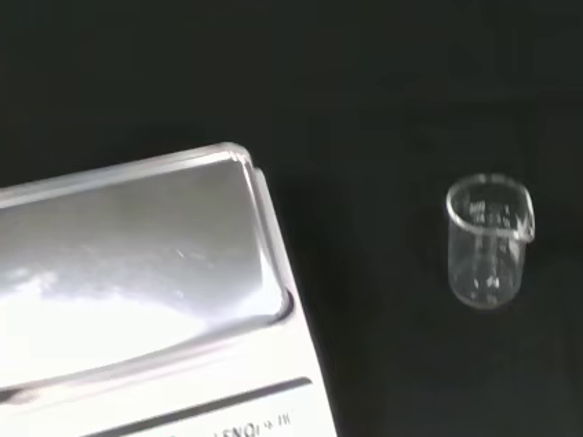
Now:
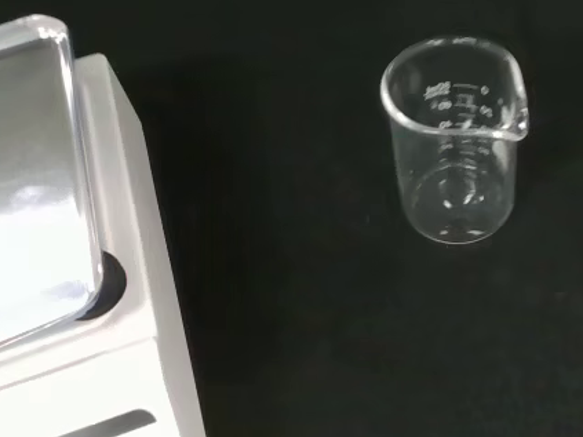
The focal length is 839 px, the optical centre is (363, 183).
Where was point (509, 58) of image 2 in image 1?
[525, 191]
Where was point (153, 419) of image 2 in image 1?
[311, 382]
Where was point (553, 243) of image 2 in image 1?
[545, 310]
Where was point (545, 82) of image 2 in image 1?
[542, 208]
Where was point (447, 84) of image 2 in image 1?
[483, 204]
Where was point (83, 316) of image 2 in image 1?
[273, 320]
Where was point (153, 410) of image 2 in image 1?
[311, 377]
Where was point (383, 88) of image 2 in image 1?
[448, 201]
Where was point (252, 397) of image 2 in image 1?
[352, 390]
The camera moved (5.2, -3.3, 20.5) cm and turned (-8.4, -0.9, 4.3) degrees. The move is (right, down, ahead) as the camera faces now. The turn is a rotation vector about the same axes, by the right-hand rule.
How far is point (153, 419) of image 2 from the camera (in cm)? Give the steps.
In image 1: (311, 382)
Lens distortion: small
Without the rotation = (311, 382) rotated by (8.4, 0.9, -4.3) degrees = (335, 258)
Disparity in x = 335 - 153 = 182 px
Pixels from centre = 335 - 363 = -28 px
Depth = (focal length · move right - pixels from centre · move ahead) / disparity = (839 · 5.2 - (-28) · 20.5) / 182 = (4362.8 - (-574)) / 182 = 4936.8 / 182 = 27.1 cm
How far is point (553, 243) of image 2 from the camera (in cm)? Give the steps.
In image 1: (545, 310)
Lens distortion: small
Without the rotation = (545, 310) rotated by (8.4, 0.9, -4.3) degrees = (561, 172)
Disparity in y = 172 - 243 = -71 px
Pixels from centre = 172 - 183 = -11 px
Depth = (focal length · move down - pixels from centre · move ahead) / disparity = (839 · (-3.3) - (-11) · 20.5) / (-71) = (-2768.7 - (-225.5)) / (-71) = -2543.2 / (-71) = 35.8 cm
